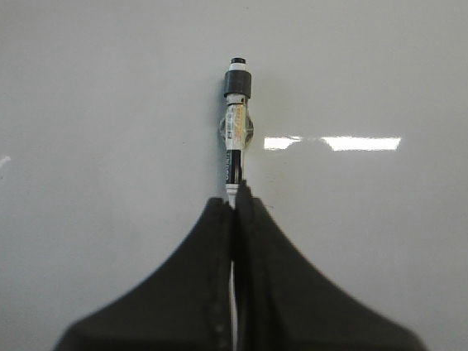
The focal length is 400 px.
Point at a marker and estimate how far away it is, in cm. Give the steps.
Pixel: (236, 127)
Edge pixels: (221, 132), (252, 132)
Span in pixels = 252 − 221 = 31 px
Real span ≈ 2.8 cm
Depth = focal length × real span ÷ span in pixels = 400 × 2.8 ÷ 31 = 36.1 cm
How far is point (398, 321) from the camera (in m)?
0.347
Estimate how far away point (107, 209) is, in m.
0.357
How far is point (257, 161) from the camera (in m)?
0.361
